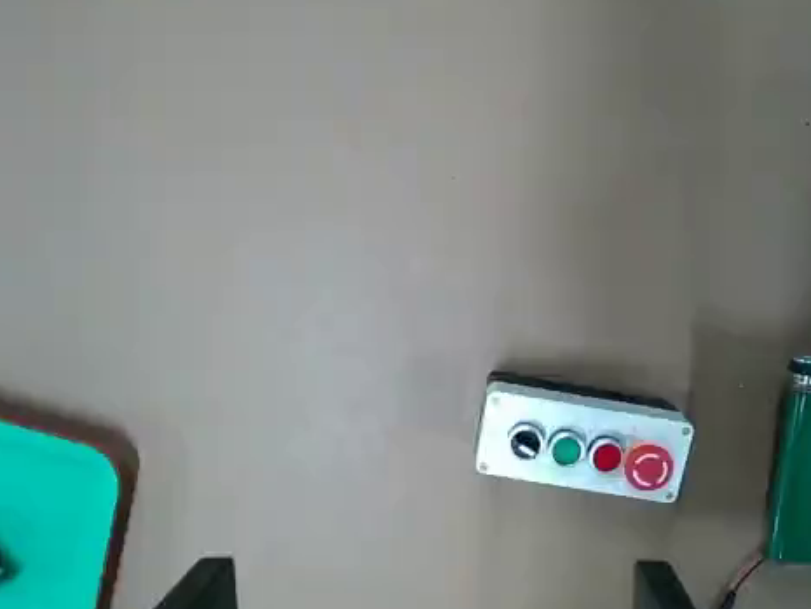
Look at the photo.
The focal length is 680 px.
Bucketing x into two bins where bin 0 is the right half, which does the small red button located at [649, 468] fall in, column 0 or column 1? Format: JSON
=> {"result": "column 0"}
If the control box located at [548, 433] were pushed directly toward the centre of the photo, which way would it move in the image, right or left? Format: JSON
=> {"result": "left"}
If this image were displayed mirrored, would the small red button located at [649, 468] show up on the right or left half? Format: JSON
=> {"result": "left"}
